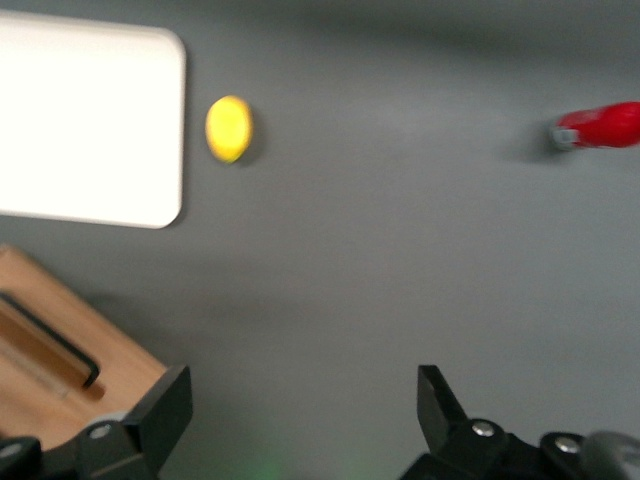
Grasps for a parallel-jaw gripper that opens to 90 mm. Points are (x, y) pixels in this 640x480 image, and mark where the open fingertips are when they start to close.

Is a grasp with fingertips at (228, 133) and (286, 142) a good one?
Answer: No

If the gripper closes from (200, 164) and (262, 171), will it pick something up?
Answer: No

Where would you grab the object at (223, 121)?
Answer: [[206, 129], [258, 132]]

